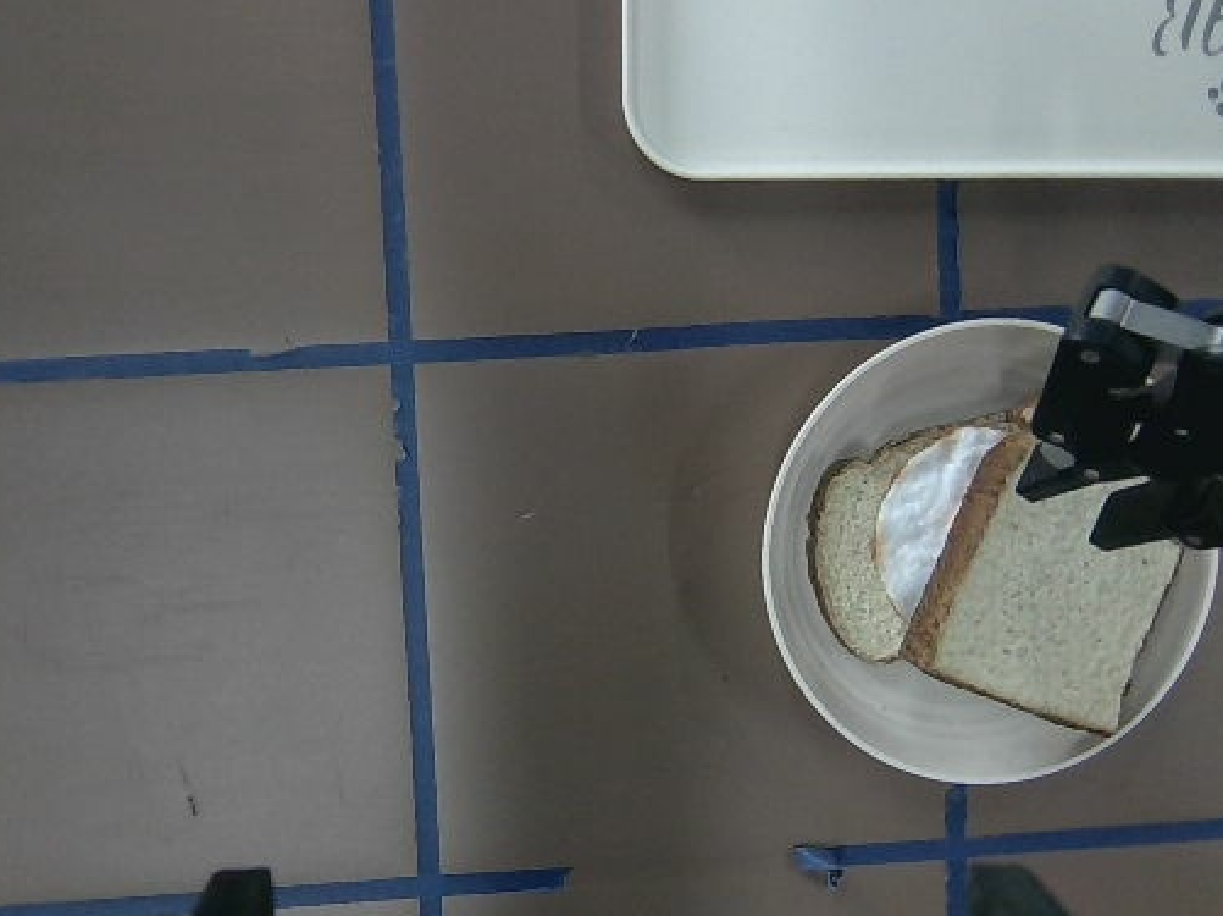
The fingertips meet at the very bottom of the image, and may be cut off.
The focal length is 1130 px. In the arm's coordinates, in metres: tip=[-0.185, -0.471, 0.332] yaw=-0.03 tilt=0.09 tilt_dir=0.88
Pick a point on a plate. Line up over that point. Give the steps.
Plate: at (967, 370)
Going straight down, the gripper lands at: (515, 587)
Error right in the image ≈ 0.196 m
Error up in the image ≈ 0.092 m
Image right, in the arm's axes = (cos(yaw), sin(yaw)) = (cos(-0.03), sin(-0.03)) = (1.000, -0.030)
Image up, in the arm's axes = (-sin(yaw), cos(yaw)) = (0.030, 1.000)
Move = error right × image right + error up × image up = 0.196 × (1.000, -0.030) + 0.092 × (0.030, 1.000) = (0.199, 0.086) m
New position = tip + move = (-0.185, -0.471) + (0.199, 0.086) = (0.014, -0.385) m
Length of the move = √(0.199² + 0.086²) = 0.217 m
Lined up before the move (within 0.02 m)? 0.217 ≥ 0.02, so no
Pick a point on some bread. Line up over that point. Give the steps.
Bread: at (1033, 619)
Going straight down, the gripper lands at: (515, 587)
Error right in the image ≈ 0.211 m
Error up in the image ≈ -0.012 m
Image right, in the arm's axes = (cos(yaw), sin(yaw)) = (cos(-0.03), sin(-0.03)) = (1.000, -0.030)
Image up, in the arm's axes = (-sin(yaw), cos(yaw)) = (0.030, 1.000)
Move = error right × image right + error up × image up = 0.211 × (1.000, -0.030) + (-0.012) × (0.030, 1.000) = (0.211, -0.018) m
New position = tip + move = (-0.185, -0.471) + (0.211, -0.018) = (0.026, -0.489) m
Length of the move = √(0.211² + (-0.018)²) = 0.212 m
Lined up before the move (within 0.02 m)? 0.212 ≥ 0.02, so no
